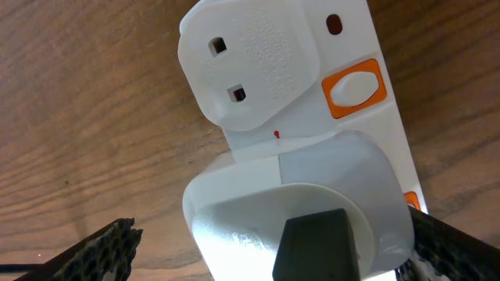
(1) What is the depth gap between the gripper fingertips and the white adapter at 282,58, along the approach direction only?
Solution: 1.9 centimeters
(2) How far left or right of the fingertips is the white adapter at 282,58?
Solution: Right by 1.2 centimeters
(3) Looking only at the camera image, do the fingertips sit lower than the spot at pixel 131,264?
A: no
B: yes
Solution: A
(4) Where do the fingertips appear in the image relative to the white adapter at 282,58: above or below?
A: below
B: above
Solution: A
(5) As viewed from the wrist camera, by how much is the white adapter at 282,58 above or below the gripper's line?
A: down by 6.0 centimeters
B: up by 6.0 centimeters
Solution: B
